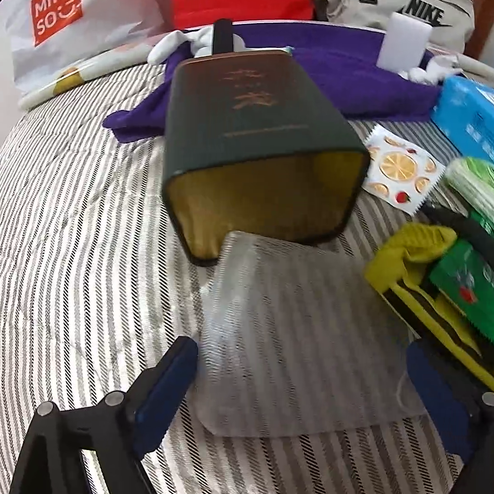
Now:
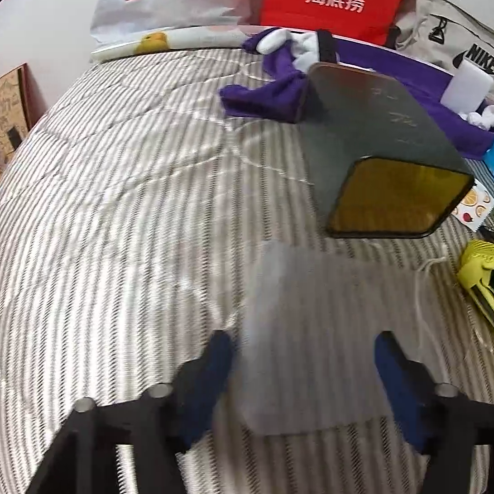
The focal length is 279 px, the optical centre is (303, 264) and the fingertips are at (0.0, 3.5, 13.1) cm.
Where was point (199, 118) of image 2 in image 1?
[95, 154]
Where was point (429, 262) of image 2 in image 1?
[346, 266]
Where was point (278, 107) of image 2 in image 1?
[154, 124]
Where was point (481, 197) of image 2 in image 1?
[422, 166]
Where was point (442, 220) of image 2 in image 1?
[350, 212]
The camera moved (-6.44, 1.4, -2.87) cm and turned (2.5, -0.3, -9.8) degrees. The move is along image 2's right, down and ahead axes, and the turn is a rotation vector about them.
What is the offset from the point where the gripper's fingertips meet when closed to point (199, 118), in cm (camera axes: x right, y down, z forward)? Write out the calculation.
Same point in image 1: (95, 154)
Lens distortion: too large to triangulate
Estimated depth ≈ 20.2 cm
Right of the camera ≈ -8.9 cm
Down from the camera ≈ -12.4 cm
Offset = (right, down, depth) − fingertips = (-8.9, -12.4, 20.2) − (0.0, 3.5, 13.1) = (-8.9, -15.9, 7.1) cm
Is that point where the fingertips would close? no
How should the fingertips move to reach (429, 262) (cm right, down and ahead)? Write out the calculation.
Same point in image 1: (346, 266)
Lens distortion: too large to triangulate
Estimated depth ≈ 17.0 cm
Right of the camera ≈ 8.3 cm
Down from the camera ≈ -0.1 cm
Offset = (right, down, depth) − fingertips = (8.3, -0.1, 17.0) − (0.0, 3.5, 13.1) = (8.3, -3.6, 3.9) cm
Is that point where the fingertips would close? no
